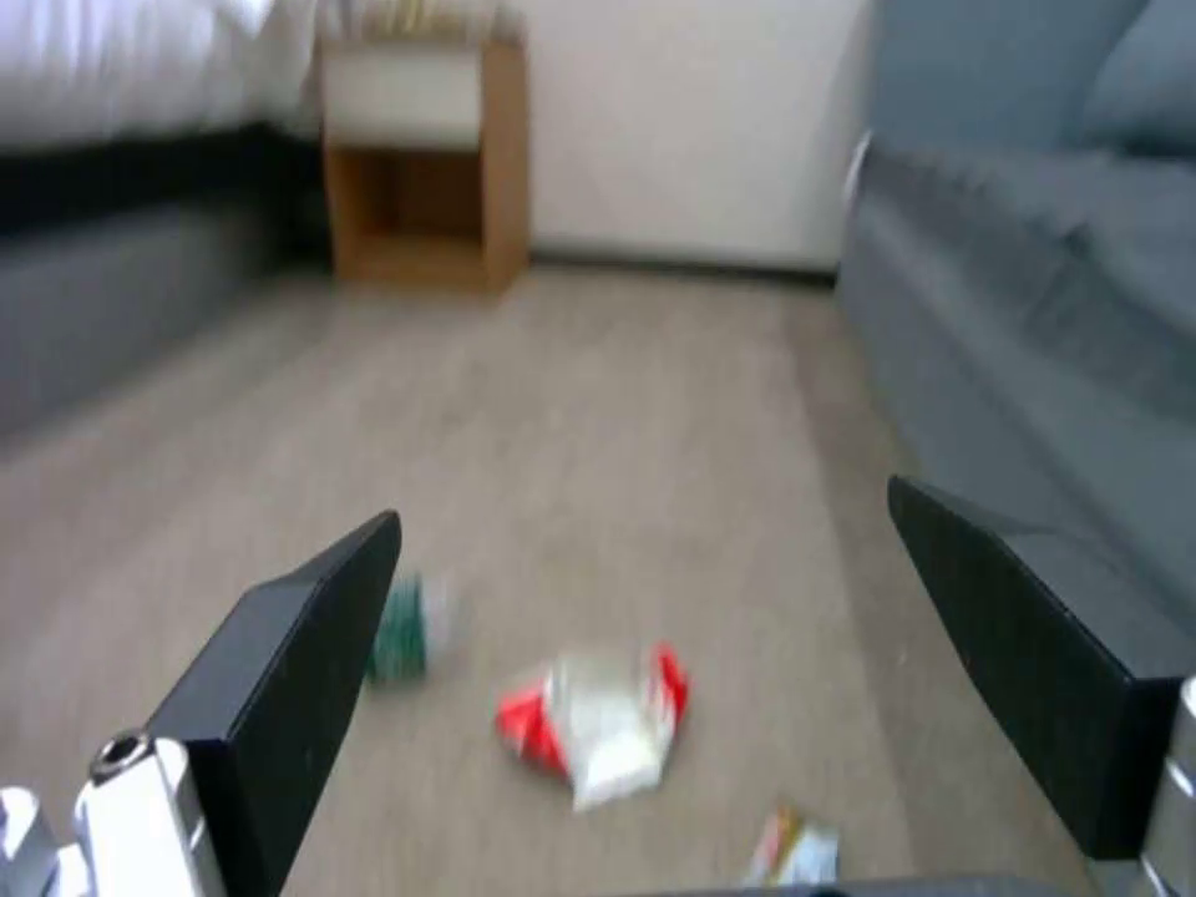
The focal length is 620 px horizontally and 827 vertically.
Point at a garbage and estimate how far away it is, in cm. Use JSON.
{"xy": [596, 720], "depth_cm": 46.9}
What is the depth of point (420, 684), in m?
0.534
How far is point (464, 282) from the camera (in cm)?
144.8
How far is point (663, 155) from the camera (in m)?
1.569
